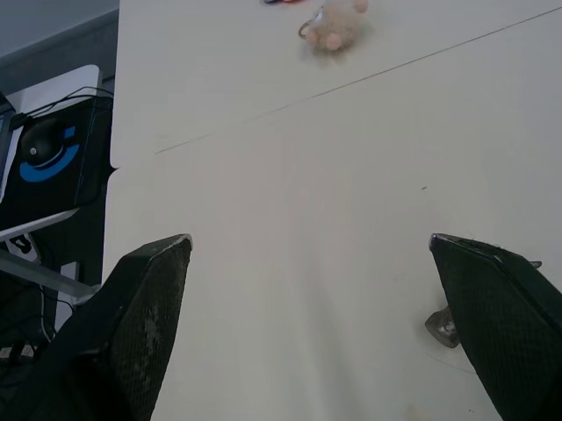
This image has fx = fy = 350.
How much deeper does the spot at column 107, row 239 sit in the image than the spot at column 280, row 299?
a. 0.043m
b. 0.023m
c. 0.144m
d. 0.079m
d. 0.079m

please estimate depth for the spot at column 363, row 342
a. 0.221m
b. 0.138m
a. 0.221m

The spot at column 496, row 331 is how far from the camera?
a. 0.147m
b. 0.297m
c. 0.073m
d. 0.602m
c. 0.073m

Determine the distance from the spot at column 107, row 239 to the spot at column 363, row 342.
a. 0.422m
b. 0.251m
b. 0.251m

depth of the spot at column 510, row 337
a. 0.049m
b. 0.034m
c. 0.068m
c. 0.068m

distance from camera to the spot at column 92, row 158?
a. 0.770m
b. 0.364m
c. 0.530m
c. 0.530m

How much distance separates the camera from the spot at column 286, row 122?
a. 0.174m
b. 0.339m
b. 0.339m

